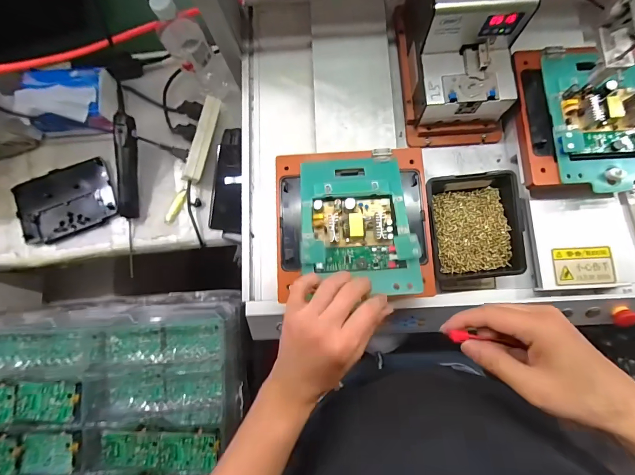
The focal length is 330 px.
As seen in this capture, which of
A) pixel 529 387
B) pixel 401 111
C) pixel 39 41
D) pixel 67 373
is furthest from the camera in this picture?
pixel 39 41

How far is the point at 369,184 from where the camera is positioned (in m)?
0.419

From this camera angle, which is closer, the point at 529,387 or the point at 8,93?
the point at 529,387

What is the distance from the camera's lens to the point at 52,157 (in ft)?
2.315

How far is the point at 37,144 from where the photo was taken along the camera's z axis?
0.692 metres

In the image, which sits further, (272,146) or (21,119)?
(21,119)

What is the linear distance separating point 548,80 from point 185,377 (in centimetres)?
75.3

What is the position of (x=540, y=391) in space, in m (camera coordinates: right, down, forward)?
(0.177, 0.121, 0.253)

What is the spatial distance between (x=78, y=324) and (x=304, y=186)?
21.00 inches

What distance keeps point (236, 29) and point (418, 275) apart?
467mm

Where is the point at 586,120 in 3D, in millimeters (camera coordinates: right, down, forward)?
(353, -153, 414)

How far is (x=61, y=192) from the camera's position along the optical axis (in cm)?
67.4

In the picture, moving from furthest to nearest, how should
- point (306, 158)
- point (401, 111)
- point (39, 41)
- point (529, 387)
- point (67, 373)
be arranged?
point (39, 41) → point (67, 373) → point (401, 111) → point (306, 158) → point (529, 387)

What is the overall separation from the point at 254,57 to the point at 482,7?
34.0 cm

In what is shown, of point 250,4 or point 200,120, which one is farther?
point 200,120

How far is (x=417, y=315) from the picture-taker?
1.579ft

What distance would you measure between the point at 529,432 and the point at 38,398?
28.90 inches

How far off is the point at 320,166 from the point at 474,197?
22.4 cm

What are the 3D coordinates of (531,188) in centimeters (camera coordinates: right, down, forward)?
(29.2, -6.7, 43.6)

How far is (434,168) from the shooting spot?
498 mm

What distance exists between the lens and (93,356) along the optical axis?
62.1 cm

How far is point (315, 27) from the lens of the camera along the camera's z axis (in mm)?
524

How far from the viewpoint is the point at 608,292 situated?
0.452m
